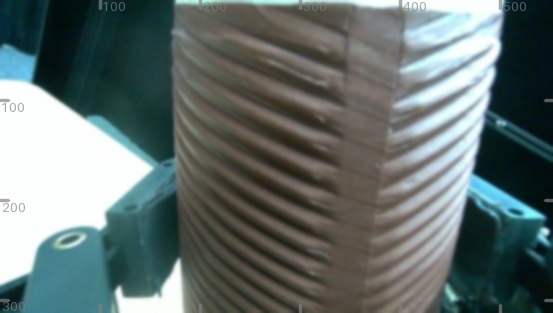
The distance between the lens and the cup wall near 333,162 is 1.9 inches.
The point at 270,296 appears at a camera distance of 2.3 inches.
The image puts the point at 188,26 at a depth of 2.1 inches.
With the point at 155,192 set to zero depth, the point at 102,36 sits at 42.8 inches.
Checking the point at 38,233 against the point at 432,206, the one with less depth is the point at 432,206.
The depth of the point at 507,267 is 2.7 inches.
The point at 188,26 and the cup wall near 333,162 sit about 1.5 inches from each other.
